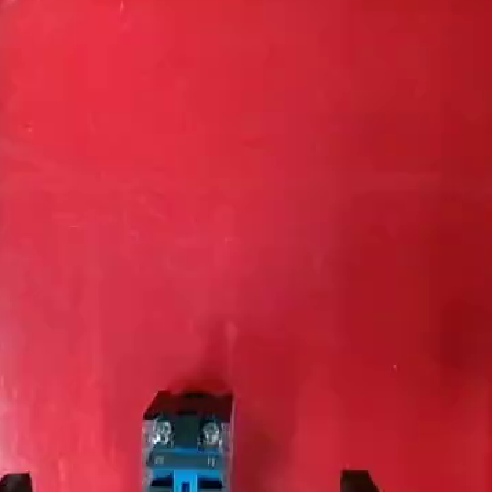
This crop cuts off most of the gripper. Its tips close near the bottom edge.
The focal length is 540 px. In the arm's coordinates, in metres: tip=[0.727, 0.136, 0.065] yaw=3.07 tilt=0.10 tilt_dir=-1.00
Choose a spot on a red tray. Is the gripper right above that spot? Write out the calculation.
Red tray: at (336, 190)
Spot straight below the gripper: (199, 451)
Offset right in the picture ≈ 0.050 m
Offset up in the picture ≈ 0.090 m
Picture right, in the arm's axes = (cos(yaw), sin(yaw)) = (cos(3.07), sin(3.07)) = (-0.997, 0.072)
Picture up, in the arm's axes = (-sin(yaw), cos(yaw)) = (-0.072, -0.997)
Move = offset right × picture right + offset up × picture up = 0.050 × (-0.997, 0.072) + 0.090 × (-0.072, -0.997) = (-0.056, -0.086) m
New position = tip + move = (0.727, 0.136) + (-0.056, -0.086) = (0.671, 0.050) m
Length of the move = √((-0.056)² + (-0.086)²) = 0.103 m
Lined up (within 0.02 m)? 0.103 ≥ 0.02, so no
